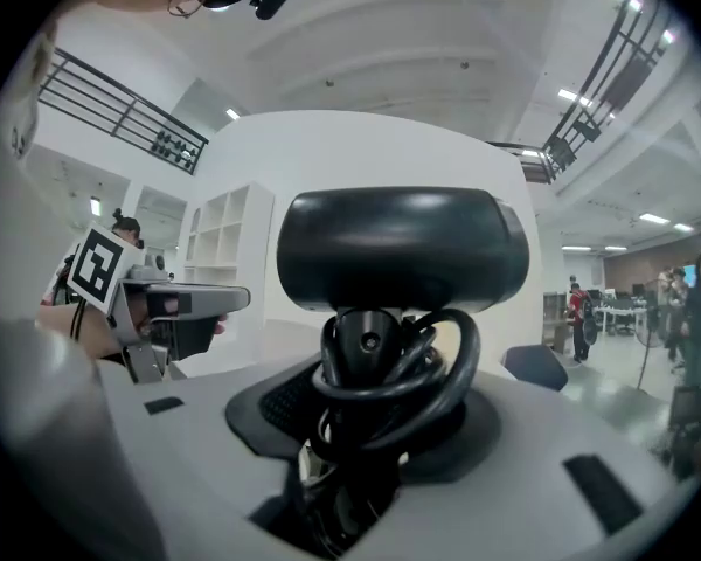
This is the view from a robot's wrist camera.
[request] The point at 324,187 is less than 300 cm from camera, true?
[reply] yep
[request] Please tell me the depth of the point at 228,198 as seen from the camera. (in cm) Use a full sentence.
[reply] The distance from the camera to the point at 228,198 is 121.1 cm.
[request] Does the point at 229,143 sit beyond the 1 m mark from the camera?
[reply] yep
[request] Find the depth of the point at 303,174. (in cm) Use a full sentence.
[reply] From the lens, the point at 303,174 is about 124.1 cm away.
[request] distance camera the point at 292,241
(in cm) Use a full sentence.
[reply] In camera coordinates, the point at 292,241 has a depth of 8.6 cm.
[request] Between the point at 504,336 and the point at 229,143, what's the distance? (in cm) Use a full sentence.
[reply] Measured in 3D, the distance from the point at 504,336 to the point at 229,143 is 349.6 cm.
